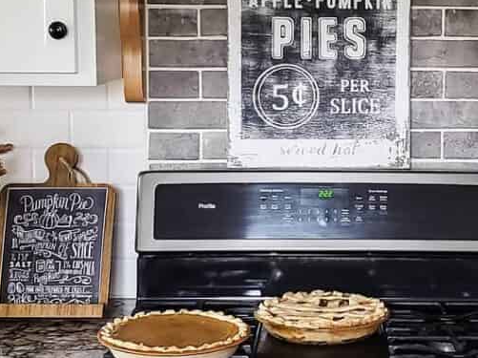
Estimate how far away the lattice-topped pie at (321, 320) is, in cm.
184.9
